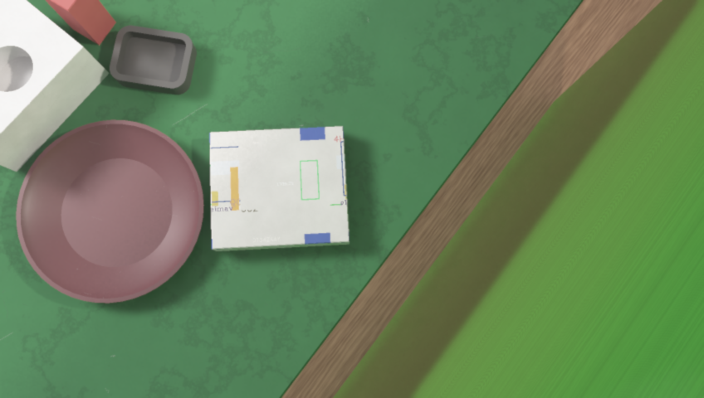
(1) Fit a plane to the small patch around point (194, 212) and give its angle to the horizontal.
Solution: Around 37°
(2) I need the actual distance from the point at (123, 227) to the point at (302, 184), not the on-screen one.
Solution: Around 183 millimeters
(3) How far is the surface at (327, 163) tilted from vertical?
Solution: Around 90°
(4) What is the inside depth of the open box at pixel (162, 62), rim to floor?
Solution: Around 14 millimeters
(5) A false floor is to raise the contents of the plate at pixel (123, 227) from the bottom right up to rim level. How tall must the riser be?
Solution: Around 18 millimeters
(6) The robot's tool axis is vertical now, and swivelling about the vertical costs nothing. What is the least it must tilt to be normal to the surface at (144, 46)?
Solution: Around 0°
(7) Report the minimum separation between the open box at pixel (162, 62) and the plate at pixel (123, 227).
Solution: Around 40 millimeters
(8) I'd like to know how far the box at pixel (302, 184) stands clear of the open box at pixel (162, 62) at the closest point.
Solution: Around 59 millimeters
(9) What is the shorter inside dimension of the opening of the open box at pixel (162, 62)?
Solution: Around 46 millimeters
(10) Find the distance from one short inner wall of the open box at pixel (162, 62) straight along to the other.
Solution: Around 64 millimeters
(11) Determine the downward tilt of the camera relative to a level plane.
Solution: Around 80°
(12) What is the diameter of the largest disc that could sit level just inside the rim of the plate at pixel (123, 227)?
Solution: Around 170 millimeters
